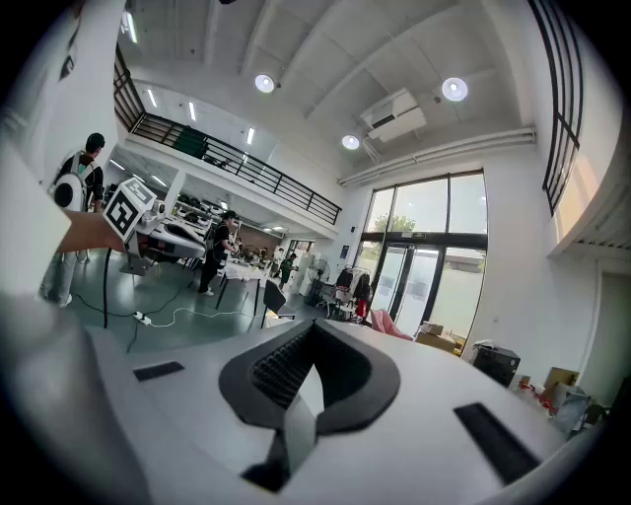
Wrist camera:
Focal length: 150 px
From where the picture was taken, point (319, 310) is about 4.27 metres away.
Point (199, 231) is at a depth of 3.29 metres.
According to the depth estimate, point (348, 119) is 3.91 metres from the camera.
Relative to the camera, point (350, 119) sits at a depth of 3.90 metres.
